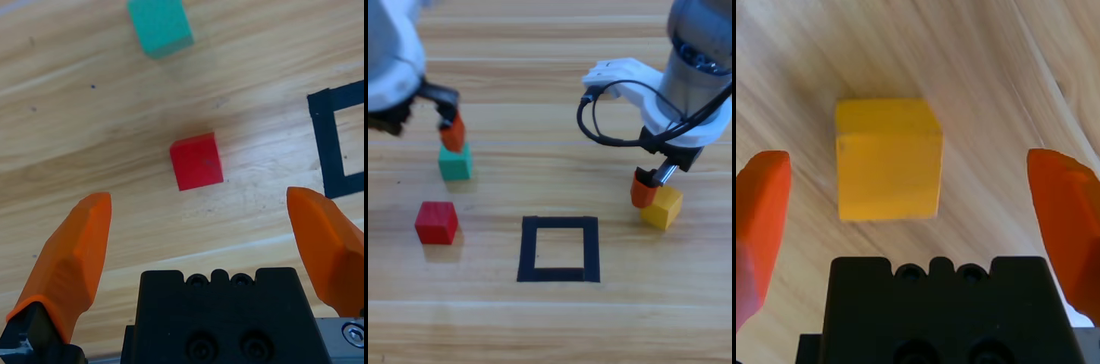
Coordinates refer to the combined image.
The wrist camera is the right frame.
(1) Let's figure out how wide the yellow cube at pixel (x=888, y=158) is.
[A] 10mm
[B] 20mm
[C] 80mm
[D] 40mm
Solution: D
(2) The yellow cube at pixel (x=888, y=158) is how far from the camera?
[A] 351mm
[B] 106mm
[C] 158mm
[D] 235mm
Solution: C
